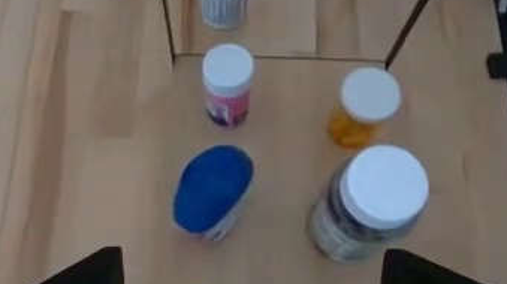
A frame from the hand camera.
Holding the gripper still, which way must the jar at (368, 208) be shifted, right or left as the camera sees it, to end up at the gripper?

Left

In photo terms, if a rope tied to the jar is pulled leftwards, does the jar move away from the centre or toward the centre?

Toward the centre

If you rotated this photo by 180 degrees, would the jar be the higher of the two, compared with the cap at (368, 88)?

Yes

After turning this image 90 degrees to the left, is the cap at (368, 88) in the bottom or top half?

Top

If you had to point to where the cap at (368, 88) is, would you point right or left of centre?

Right

